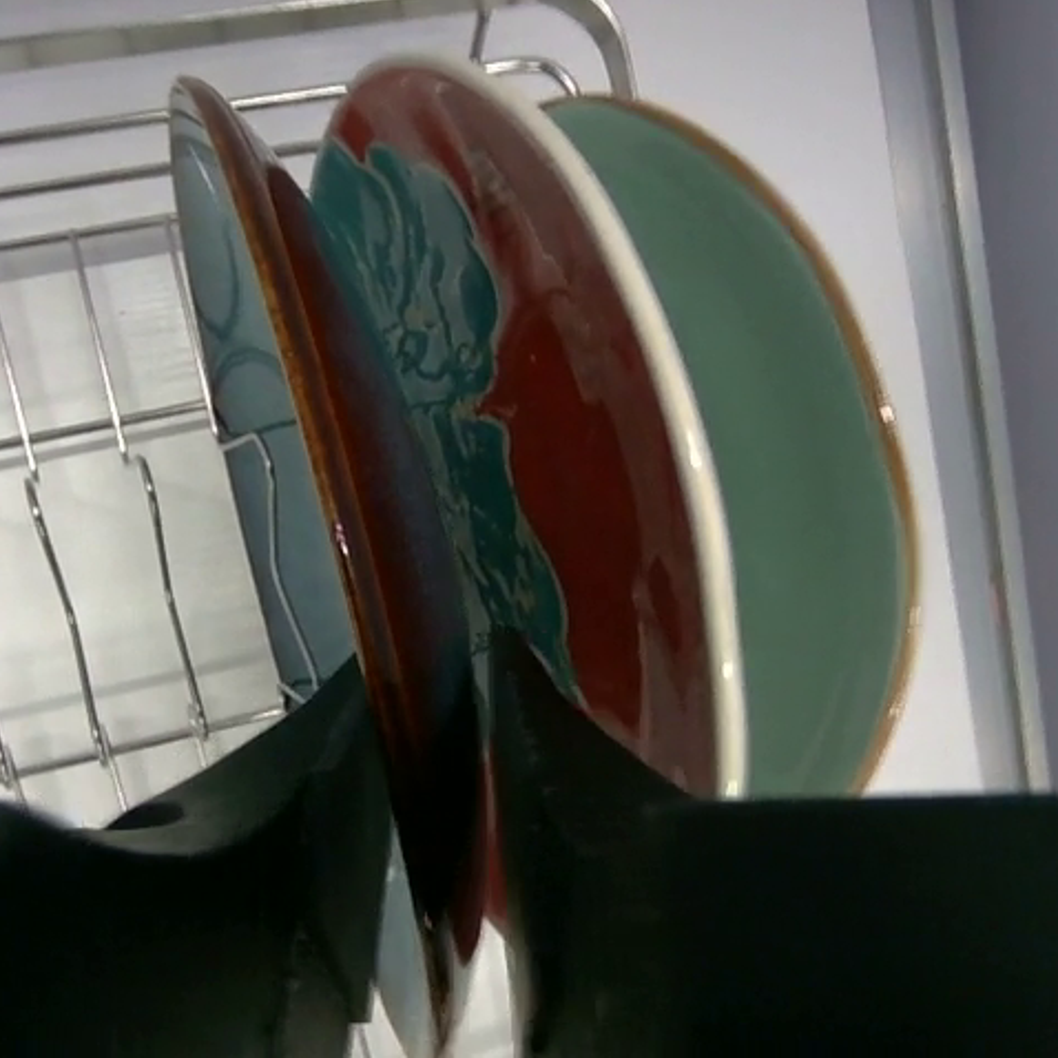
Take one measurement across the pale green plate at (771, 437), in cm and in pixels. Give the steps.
True size ≈ 13.3 cm
Edges: (675, 115), (870, 773)
Size in pixels = √((870 - 675)² + (773 - 115)²) = 686 px
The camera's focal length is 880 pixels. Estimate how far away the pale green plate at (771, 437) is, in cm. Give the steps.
Depth = focal length × true size / size in pixels = 880 × 13.3 / 686 = 17.1 cm
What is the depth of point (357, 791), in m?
0.110
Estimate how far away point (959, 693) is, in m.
0.386
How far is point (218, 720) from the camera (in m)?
0.327
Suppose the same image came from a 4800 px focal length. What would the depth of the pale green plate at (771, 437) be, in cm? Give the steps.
Depth = focal length × true size / size in pixels = 4800 × 13.3 / 686 = 93.1 cm
